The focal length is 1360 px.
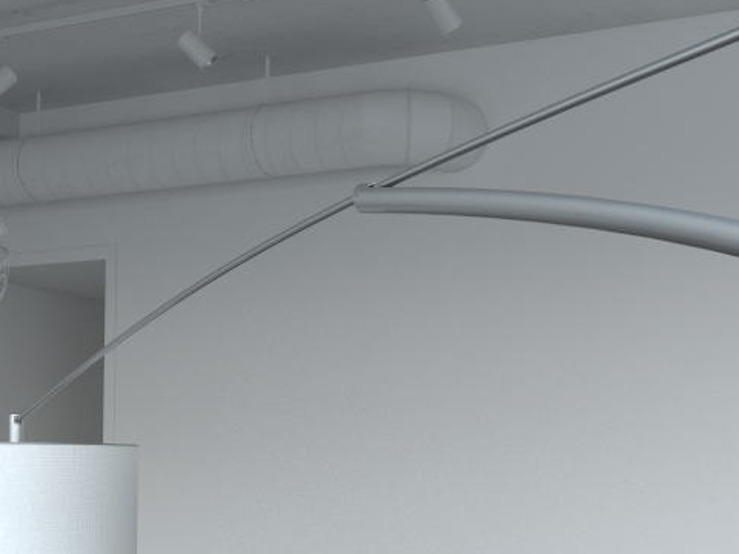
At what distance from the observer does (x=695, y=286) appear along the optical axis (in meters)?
5.36

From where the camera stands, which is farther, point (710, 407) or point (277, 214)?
point (277, 214)

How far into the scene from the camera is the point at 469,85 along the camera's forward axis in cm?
591

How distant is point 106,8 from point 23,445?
353 centimetres

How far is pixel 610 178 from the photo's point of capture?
5.57m

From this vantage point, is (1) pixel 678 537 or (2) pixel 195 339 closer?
(1) pixel 678 537

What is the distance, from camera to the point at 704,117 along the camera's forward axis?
214 inches

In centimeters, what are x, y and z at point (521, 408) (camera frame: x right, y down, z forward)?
(63, 55, 561)

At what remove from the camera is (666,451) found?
17.5 ft

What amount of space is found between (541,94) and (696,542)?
194 cm

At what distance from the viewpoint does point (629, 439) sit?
17.7 feet

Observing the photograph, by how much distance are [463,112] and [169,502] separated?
227 cm

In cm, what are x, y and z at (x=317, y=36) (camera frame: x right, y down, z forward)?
(-22, -100, 577)

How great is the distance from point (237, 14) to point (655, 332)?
82.0 inches

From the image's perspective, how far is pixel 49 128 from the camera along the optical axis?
691 cm

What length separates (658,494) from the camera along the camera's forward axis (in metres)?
5.31

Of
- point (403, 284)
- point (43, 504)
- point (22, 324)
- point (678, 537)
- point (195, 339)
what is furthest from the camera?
point (22, 324)

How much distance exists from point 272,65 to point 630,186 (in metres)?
1.72

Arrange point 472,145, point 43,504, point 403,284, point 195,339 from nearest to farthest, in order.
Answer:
point 472,145 < point 43,504 < point 403,284 < point 195,339

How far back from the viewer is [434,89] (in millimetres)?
5978

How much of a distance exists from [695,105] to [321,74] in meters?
1.71

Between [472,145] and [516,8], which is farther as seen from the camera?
[516,8]

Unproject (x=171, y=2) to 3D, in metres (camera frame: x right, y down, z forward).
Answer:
(-0.74, -1.02, 5.16)
